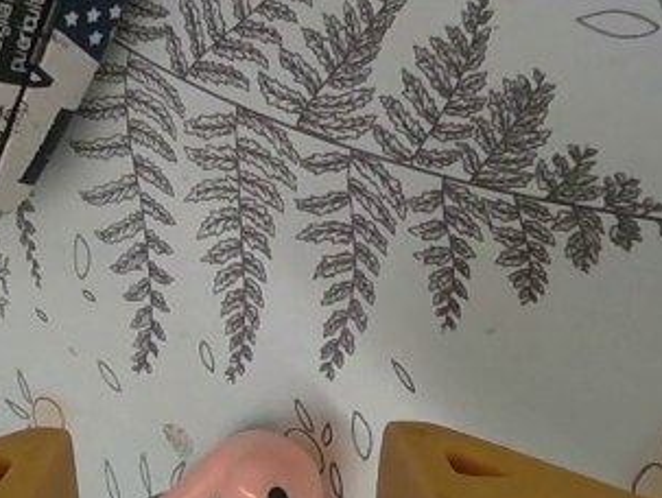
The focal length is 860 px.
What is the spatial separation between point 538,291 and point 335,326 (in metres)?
0.031

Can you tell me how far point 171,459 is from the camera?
153 mm

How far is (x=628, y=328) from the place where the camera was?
11.5cm

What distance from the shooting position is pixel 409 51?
124mm

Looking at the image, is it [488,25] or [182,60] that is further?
[182,60]

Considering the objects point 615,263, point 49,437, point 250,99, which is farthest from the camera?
point 250,99

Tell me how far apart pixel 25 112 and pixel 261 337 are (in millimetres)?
53

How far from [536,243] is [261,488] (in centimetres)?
5.3

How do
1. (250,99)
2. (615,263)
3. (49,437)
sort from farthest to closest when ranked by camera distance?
(250,99)
(615,263)
(49,437)

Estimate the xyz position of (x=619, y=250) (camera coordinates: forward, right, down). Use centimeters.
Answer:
(11.4, 3.6, 0.0)

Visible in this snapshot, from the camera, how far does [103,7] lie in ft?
0.440

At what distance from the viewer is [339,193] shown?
0.131 m

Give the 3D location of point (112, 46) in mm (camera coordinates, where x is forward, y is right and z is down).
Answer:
(148, -39, -36)

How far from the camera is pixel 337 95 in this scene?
0.425ft

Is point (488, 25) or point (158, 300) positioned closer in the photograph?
point (488, 25)

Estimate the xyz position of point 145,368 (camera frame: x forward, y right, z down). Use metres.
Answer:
(0.153, -0.033, 0.021)

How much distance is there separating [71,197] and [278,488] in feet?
0.217

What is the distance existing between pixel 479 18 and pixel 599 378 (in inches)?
1.96

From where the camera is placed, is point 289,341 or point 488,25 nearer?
point 488,25

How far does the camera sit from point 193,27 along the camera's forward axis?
140mm

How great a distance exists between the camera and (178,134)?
0.144 metres

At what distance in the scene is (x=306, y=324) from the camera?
137mm

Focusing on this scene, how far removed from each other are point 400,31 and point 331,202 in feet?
0.090
